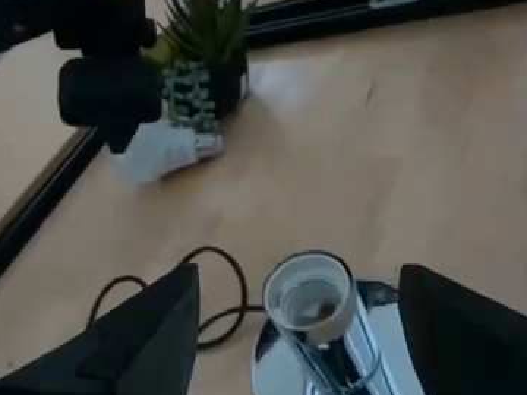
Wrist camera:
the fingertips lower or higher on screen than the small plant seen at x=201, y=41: lower
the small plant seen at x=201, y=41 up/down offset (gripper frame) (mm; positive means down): -46
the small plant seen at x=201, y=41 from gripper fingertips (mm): 346
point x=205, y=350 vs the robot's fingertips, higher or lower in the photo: lower
